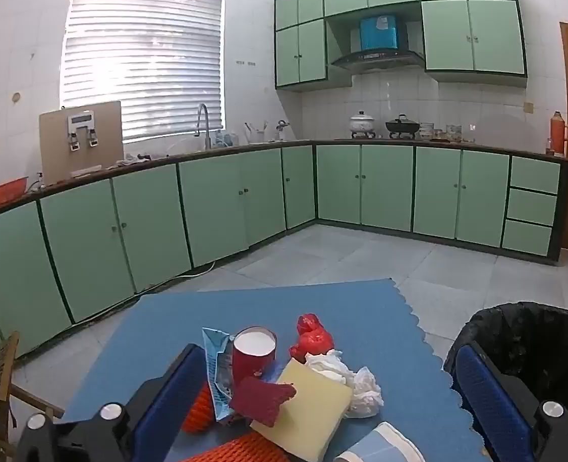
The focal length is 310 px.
<question>Depth of the surface at [566, 227] from the viewer? A rough figure will do. Answer in a sentence.</question>
<answer>In camera coordinates, the surface at [566, 227] has a depth of 174cm.</answer>
<question>How far is the pale yellow sponge slab located at [314, 410] from where the picture was taken? A rough figure will do. Answer in a sentence.</question>
<answer>The distance from the camera to the pale yellow sponge slab located at [314, 410] comes out to 27cm.</answer>
<question>So how far away from us is the surface at [207, 252] in this picture? A rough figure will do. Answer in a sentence.</question>
<answer>The distance from the camera to the surface at [207, 252] is 200cm.</answer>
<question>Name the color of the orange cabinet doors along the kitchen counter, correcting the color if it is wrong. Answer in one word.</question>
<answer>Green</answer>
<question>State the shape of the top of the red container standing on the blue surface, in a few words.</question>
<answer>Round</answer>
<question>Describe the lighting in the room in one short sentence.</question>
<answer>The room is brightly and fairly evenly lit.</answer>
<question>From the camera's point of view, which is nearer: the surface at [329, 28] or the blue scallop-edged mat located at [372, 311]? Answer in a sentence.</question>
<answer>In the depth comparison of the surface at [329, 28] and the blue scallop-edged mat located at [372, 311], the closer one is the blue scallop-edged mat located at [372, 311].</answer>
